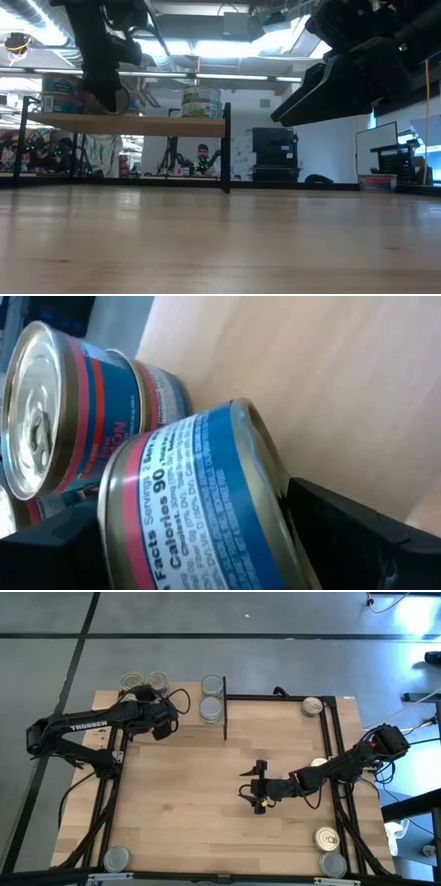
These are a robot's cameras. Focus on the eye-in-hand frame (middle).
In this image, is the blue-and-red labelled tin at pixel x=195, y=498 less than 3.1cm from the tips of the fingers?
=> no
